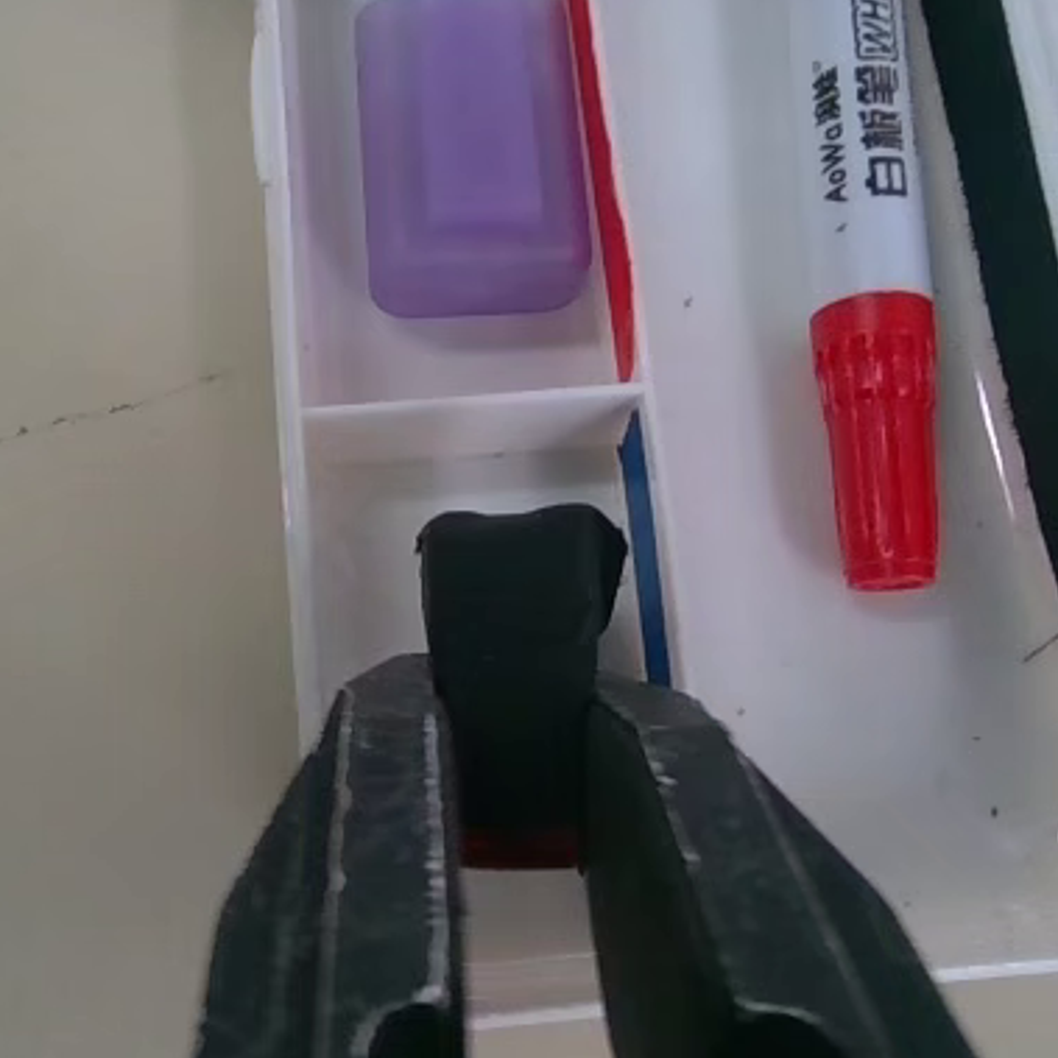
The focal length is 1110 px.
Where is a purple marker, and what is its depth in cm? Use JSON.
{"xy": [475, 143], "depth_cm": 12.1}
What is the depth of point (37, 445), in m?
0.13
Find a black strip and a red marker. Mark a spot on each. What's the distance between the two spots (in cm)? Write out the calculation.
Black strip: pixel (1006, 274), depth ≈ 12.4 cm
Red marker: pixel (877, 274), depth ≈ 12.0 cm
Offset in the image plane ≈ 1.6 cm
Depth offset = 12.4 − 12.0 = 0.4 cm
Total distance = √(offset in the image plane² + depth offset²) = √(1.6² + 0.4²) = 1.6 cm
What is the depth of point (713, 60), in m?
0.14
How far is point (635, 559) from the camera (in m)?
0.12
